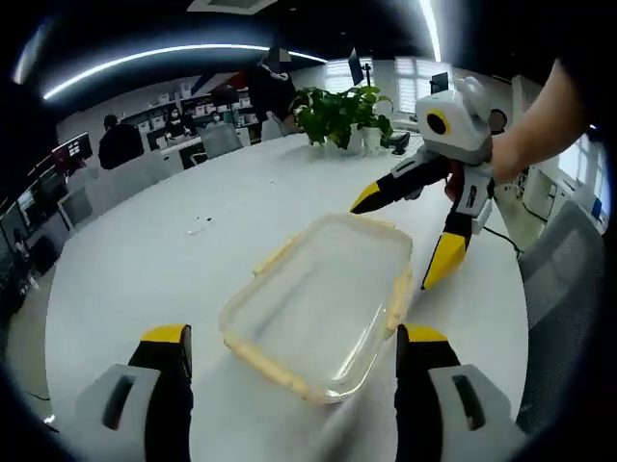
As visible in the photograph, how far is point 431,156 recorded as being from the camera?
0.639ft

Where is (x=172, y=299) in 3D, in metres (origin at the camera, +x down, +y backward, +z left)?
(0.091, -0.222, 0.178)

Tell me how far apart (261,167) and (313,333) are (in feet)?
1.966

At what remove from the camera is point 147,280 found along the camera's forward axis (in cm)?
25.1

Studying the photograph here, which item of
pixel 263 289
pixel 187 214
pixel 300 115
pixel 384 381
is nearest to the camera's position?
pixel 384 381

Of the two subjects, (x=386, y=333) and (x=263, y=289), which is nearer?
(x=386, y=333)

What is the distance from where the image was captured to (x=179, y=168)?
2.397 meters

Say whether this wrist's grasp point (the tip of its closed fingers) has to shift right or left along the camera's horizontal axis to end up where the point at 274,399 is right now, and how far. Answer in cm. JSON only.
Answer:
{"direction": "left", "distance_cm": 2.3}

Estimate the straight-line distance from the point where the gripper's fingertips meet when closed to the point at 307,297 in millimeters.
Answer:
102

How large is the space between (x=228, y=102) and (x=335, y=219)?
4917 millimetres

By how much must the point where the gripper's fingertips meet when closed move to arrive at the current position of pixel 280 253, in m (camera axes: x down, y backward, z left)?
(-0.031, -0.057, 0.019)

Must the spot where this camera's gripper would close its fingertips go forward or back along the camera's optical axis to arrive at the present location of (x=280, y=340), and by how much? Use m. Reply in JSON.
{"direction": "forward", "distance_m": 0.056}

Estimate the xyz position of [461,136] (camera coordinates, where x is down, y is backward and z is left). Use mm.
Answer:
(-86, -127, -141)

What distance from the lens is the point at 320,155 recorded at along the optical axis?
29.19 inches

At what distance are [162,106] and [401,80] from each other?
20.094ft

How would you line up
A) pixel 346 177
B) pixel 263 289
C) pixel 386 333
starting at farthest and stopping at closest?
pixel 346 177, pixel 263 289, pixel 386 333

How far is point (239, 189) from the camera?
517 millimetres

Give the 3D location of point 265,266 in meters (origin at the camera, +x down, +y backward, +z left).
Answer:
(0.029, -0.171, 0.033)

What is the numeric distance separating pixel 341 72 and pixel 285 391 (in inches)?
241.32

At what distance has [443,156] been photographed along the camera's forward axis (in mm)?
183

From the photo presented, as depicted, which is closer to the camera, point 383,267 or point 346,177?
point 383,267

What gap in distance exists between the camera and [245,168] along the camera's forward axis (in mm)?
683

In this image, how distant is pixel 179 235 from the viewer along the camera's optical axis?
13.93 inches

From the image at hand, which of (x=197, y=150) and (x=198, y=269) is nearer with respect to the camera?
(x=198, y=269)

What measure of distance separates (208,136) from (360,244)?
235.5 centimetres

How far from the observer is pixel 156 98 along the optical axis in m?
3.321

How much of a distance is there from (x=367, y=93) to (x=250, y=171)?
20.75 inches
